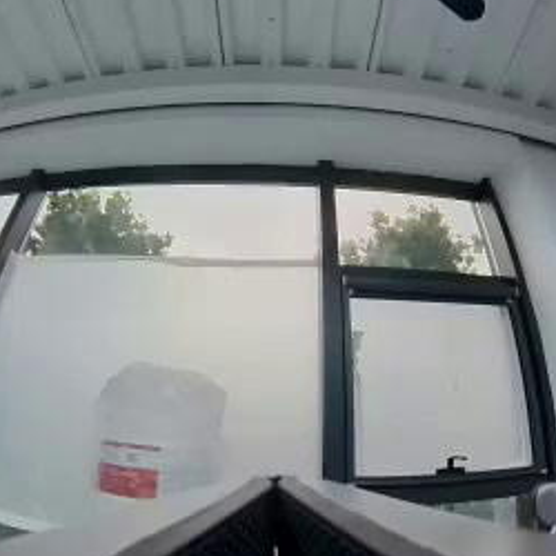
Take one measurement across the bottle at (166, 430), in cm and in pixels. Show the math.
Physical size ≈ 23.9 cm
Edges: (98, 430), (221, 430)
Apparent size = 221 - 98 = 123 px
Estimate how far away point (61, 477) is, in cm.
112.6
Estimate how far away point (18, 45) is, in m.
1.203
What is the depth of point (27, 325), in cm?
138.7
